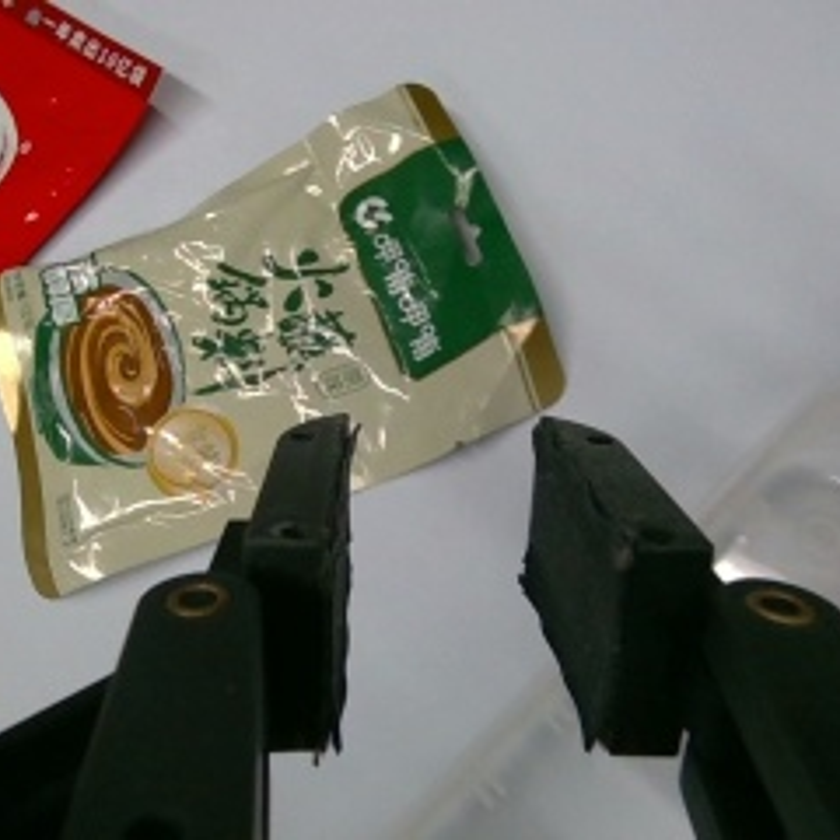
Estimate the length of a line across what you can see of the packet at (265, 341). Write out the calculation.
Actual size ≈ 17.5 cm
Opposite edges: (18, 455), (504, 231)
Size in pixels = √((504 - 18)² + (455 - 231)²) = 535 px
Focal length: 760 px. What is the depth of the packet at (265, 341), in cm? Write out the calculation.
Depth = focal length × actual size / size in pixels = 760 × 17.5 / 535 = 24.9 cm
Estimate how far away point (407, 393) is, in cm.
24.1
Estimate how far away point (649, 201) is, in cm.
25.7
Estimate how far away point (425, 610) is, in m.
0.22
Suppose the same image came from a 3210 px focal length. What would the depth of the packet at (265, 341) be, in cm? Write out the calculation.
Depth = focal length × actual size / size in pixels = 3210 × 17.5 / 535 = 105.0 cm
